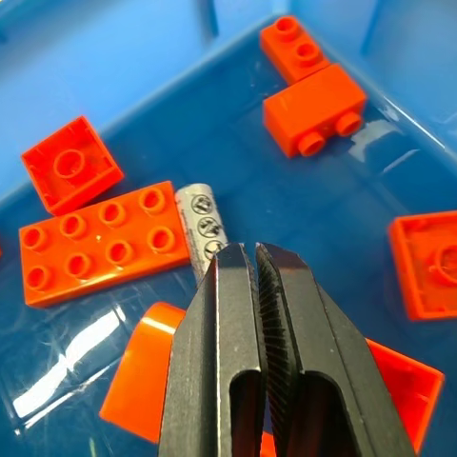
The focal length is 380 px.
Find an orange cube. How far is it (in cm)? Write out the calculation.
Location: (322, 105)
Edge pixels: (273, 135), (360, 88)
Span in the image = sqrt((360 - 273)^2 + (135 - 88)^2) = 99 px
True span: about 3.5 cm
Distance from the camera = focal length * true span / span in the image = 380 * 3.5 / 99 = 13.4 cm
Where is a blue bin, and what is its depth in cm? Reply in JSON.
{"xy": [1, 378], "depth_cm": 13.8}
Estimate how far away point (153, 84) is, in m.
0.159
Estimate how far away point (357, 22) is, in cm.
13.3
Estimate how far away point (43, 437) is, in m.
0.129
